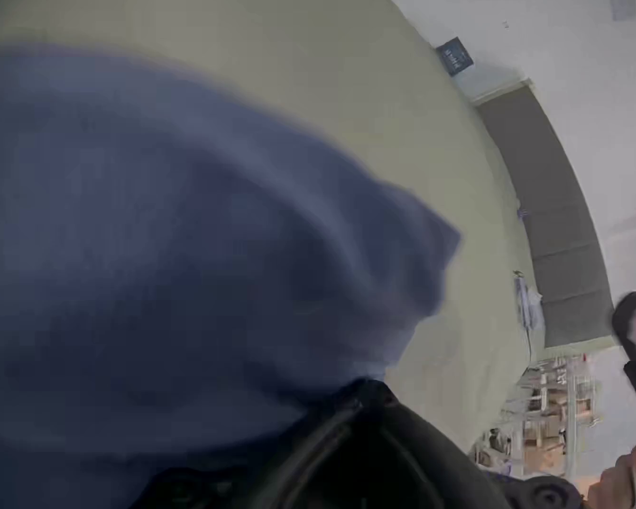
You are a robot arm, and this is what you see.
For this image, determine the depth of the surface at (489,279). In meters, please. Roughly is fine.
Somewhere near 0.38 m.
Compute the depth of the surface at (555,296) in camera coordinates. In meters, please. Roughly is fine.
Roughly 0.66 m from the viewpoint.
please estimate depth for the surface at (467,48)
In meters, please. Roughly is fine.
That's 0.79 m.
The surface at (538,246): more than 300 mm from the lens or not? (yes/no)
yes
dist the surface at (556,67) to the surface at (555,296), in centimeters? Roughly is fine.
Somewhere around 112 cm.
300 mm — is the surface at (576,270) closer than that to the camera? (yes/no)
no
